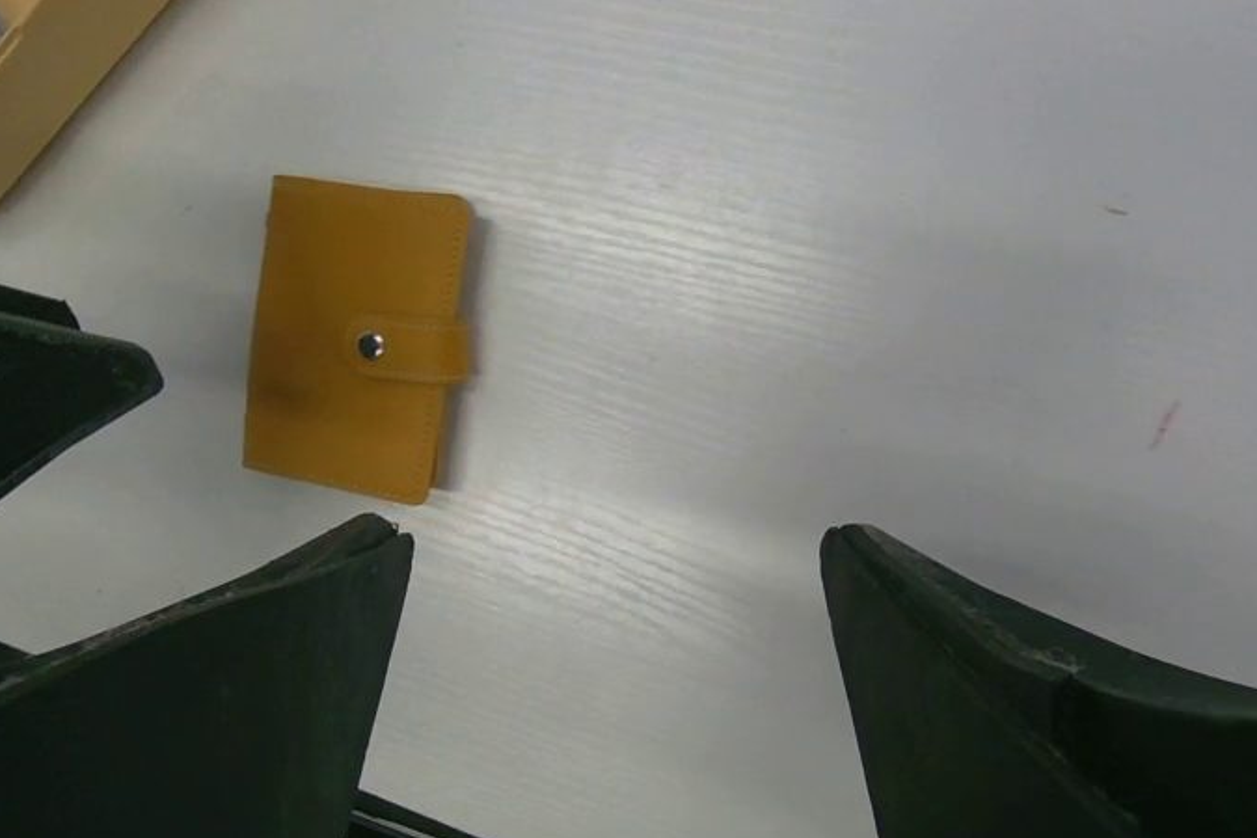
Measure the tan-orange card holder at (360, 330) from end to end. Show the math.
Actual size ≈ 10.3 cm
Opposite edges: (345, 489), (378, 191)
Size in the image = √((378 − 345)² + (489 − 191)²) = 300 px
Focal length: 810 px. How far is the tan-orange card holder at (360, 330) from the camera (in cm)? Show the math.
Distance from the camera = focal length × actual size / size in the image = 810 × 10.3 / 300 = 27.8 cm
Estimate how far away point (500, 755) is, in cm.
29.4
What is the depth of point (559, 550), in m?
0.283
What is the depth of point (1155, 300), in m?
0.240
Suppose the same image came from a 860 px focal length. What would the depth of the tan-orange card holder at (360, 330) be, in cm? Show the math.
Distance from the camera = focal length × actual size / size in the image = 860 × 10.3 / 300 = 29.5 cm
